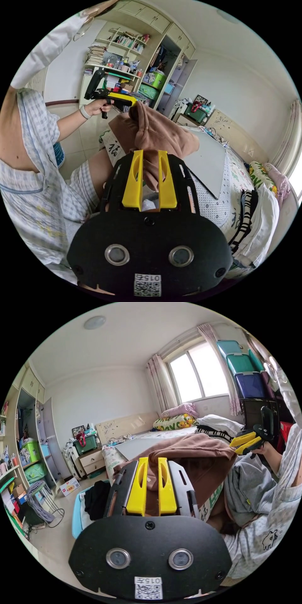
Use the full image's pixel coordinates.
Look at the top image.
Prompt: Camera distance of pixel (179,103)? Reply in plain English.
Response: Roughly 1.89 m.

Prompt: How far is pixel (220,133) from where the picture was taken? Reply in plain English.
Response: Roughly 1.76 m.

Prompt: Tell me the distance between the camera and pixel (214,131). Reply in plain English.
Response: I'd estimate 1.61 m.

Prompt: Tell me the distance between the camera and pixel (123,179). Reply in plain English.
Response: Roughly 0.08 m from the viewpoint.

Prompt: Estimate depth: pixel (193,115). Reply in plain English.
Response: About 1.93 m from the camera.

Prompt: From this vantage point, how far off is pixel (129,88)? Reply in plain English.
Response: Somewhere near 1.62 m.

Prompt: need distance pixel (129,88) to pixel (123,179)
Reply in plain English.
Response: That's roughly 2.16 m.

Prompt: Are the camera and pixel (203,90) less than 4 m apart? Write 1 for yes and 0 for no.
Response: 1

